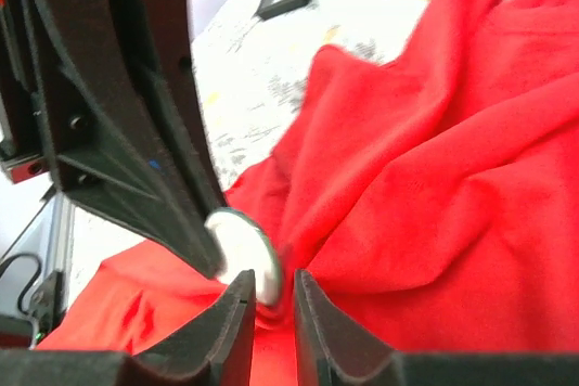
- whats the distance to the red cloth at [442, 182] from the gripper fingers
(in centimetres)
= 9.1
